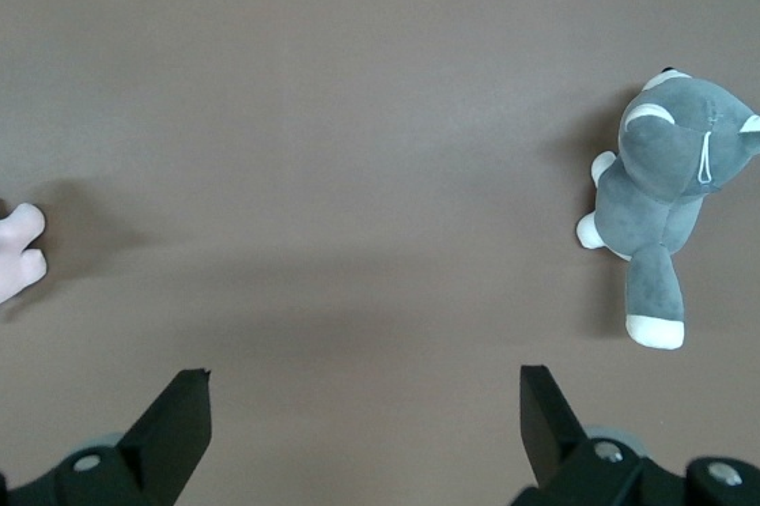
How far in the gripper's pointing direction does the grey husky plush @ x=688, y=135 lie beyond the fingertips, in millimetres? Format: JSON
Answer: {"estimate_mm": 305}
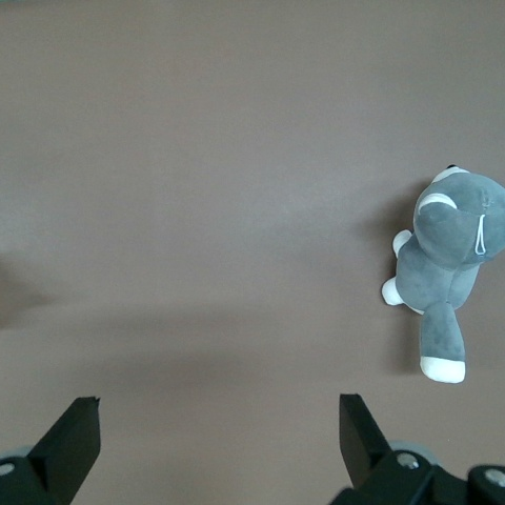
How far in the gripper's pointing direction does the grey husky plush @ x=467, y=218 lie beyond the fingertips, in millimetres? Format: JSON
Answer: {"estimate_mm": 305}
